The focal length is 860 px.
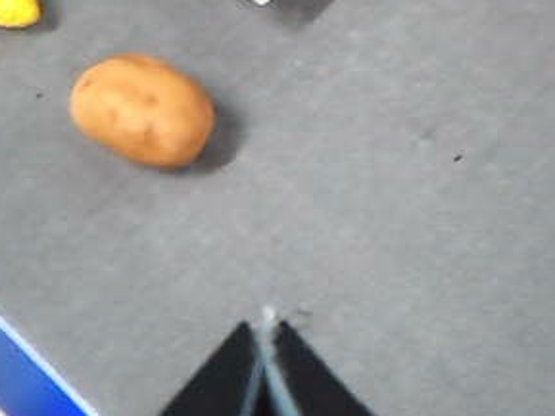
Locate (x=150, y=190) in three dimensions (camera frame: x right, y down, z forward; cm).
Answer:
(-7.9, -1.1, 53.8)

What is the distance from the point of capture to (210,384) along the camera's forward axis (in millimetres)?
106

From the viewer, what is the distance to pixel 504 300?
490 millimetres

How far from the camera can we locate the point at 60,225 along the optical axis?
0.531m

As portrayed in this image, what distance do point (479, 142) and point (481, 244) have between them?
0.069m

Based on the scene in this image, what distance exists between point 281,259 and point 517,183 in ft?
0.491

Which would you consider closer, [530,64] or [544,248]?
[544,248]

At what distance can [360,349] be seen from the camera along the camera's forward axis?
48.2 centimetres

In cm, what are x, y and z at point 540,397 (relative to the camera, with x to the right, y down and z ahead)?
(13.9, 10.0, 46.4)

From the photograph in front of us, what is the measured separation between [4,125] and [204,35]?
0.481 feet

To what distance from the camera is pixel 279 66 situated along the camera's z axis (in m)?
0.576

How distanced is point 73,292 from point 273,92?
0.180 meters

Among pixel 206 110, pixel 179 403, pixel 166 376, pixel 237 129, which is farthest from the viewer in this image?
pixel 237 129

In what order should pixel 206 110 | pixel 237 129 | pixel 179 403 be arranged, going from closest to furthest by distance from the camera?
1. pixel 179 403
2. pixel 206 110
3. pixel 237 129

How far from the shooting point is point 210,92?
1.864ft

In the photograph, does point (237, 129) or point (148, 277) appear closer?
point (148, 277)

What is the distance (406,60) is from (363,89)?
3.6cm

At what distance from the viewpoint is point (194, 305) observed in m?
0.501

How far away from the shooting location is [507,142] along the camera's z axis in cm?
53.6

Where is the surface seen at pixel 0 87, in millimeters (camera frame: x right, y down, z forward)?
(-187, -82, 581)

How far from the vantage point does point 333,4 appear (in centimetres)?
59.6

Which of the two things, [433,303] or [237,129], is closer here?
[433,303]

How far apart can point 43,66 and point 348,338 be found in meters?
0.281
